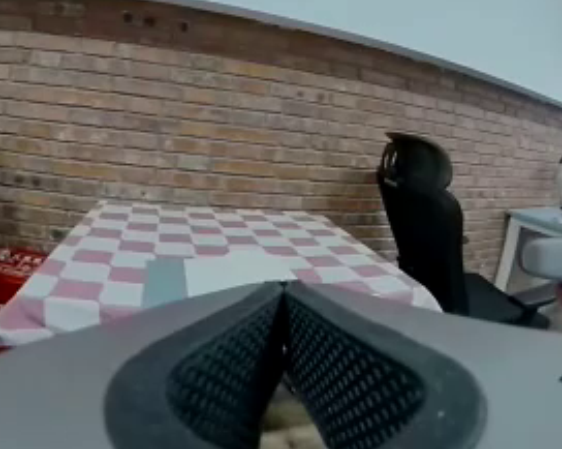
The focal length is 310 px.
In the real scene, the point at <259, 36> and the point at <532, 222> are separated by 172.5 cm, point to point.
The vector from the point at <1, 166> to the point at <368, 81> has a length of 140.3 cm.
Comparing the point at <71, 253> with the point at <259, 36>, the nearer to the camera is the point at <71, 253>.
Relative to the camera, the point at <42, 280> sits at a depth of 50.1 cm.
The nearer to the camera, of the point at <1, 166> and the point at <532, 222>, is the point at <1, 166>.
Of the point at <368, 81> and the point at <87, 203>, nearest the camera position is the point at <87, 203>.
